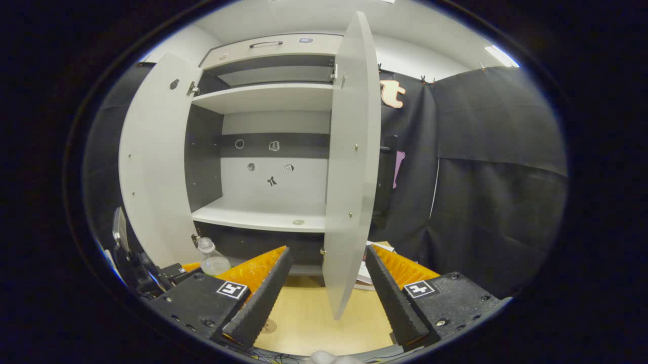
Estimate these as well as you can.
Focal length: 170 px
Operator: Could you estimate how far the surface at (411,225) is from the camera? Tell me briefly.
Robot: Looks like 1086 millimetres.
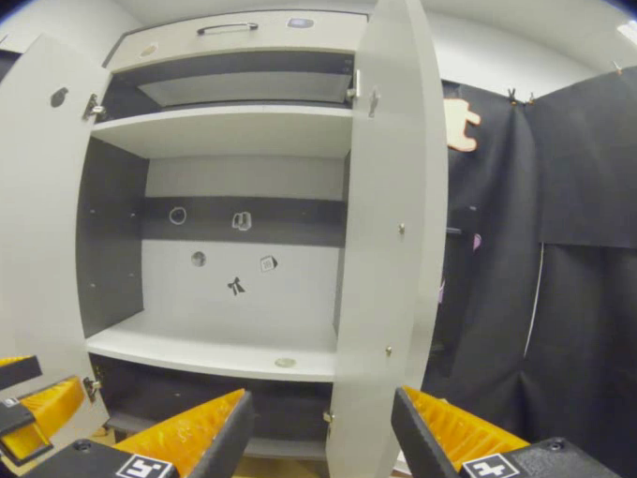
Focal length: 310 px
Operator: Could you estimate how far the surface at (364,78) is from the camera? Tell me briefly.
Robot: Looks like 359 millimetres.
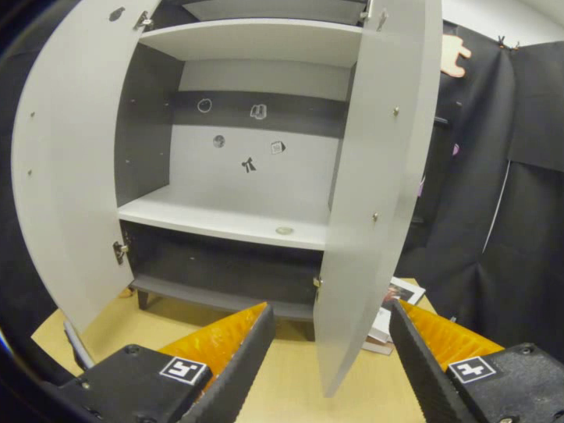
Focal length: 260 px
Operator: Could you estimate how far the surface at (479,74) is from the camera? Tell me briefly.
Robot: Looks like 689 millimetres.
